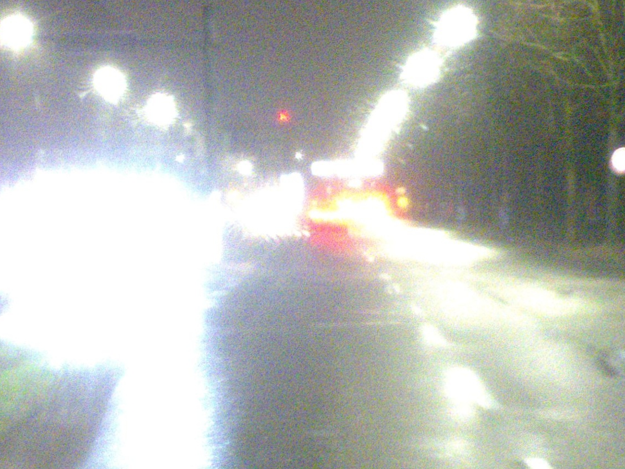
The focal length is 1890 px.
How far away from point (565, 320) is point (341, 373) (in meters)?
7.58

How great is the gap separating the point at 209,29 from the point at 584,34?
17.2 meters

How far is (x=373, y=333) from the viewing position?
22000 mm

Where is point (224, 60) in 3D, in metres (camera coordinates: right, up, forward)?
(-2.11, 4.15, 45.45)

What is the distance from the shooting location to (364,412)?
46.1ft

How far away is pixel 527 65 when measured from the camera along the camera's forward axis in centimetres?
5736

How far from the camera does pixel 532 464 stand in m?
11.5

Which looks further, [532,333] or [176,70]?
[176,70]

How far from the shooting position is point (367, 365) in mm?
17931

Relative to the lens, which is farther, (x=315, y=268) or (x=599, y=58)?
(x=599, y=58)

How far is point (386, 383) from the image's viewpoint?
54.1 ft

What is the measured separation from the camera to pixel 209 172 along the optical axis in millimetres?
42236

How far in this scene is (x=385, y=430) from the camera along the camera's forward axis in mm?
13323

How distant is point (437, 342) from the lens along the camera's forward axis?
20.9 metres

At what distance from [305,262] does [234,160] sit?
9.11ft

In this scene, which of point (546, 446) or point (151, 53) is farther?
point (151, 53)

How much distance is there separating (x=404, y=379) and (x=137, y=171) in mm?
26083

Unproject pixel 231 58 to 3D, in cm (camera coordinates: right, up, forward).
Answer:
(-193, 420, 4541)

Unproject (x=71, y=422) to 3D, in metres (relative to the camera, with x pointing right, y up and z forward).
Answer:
(-1.70, -1.32, 13.40)

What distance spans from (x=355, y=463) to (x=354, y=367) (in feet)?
20.9

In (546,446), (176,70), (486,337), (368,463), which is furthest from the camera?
(176,70)

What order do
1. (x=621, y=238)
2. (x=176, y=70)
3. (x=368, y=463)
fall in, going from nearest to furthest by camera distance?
(x=368, y=463) < (x=176, y=70) < (x=621, y=238)

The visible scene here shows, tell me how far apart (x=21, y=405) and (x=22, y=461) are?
56.6 inches
